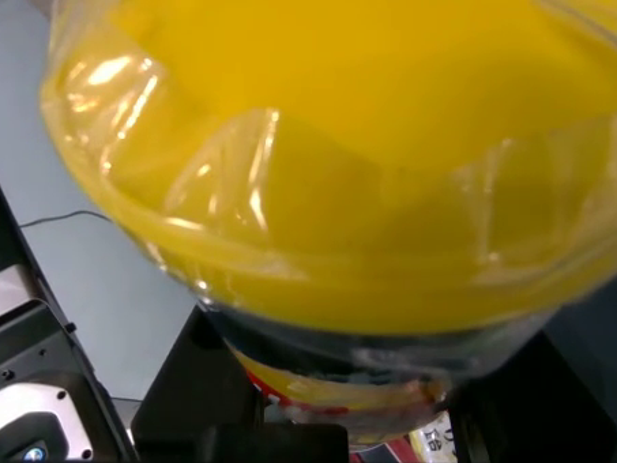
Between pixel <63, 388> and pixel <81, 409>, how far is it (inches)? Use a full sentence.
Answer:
The estimated distance from pixel <63, 388> to pixel <81, 409> is 0.9 inches.
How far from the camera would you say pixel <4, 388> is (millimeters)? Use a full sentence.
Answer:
The distance from the camera to pixel <4, 388> is 374 millimeters.
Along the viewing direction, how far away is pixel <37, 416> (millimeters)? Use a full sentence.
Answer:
Pixel <37, 416> appears at a camera distance of 357 millimeters.
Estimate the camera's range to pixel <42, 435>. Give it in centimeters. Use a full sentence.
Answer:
The estimated depth of pixel <42, 435> from the camera is 34.9 centimeters.
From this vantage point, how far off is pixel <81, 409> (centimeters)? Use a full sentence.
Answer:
The z-distance from the camera to pixel <81, 409> is 36.4 centimeters.
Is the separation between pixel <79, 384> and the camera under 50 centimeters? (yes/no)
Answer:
yes
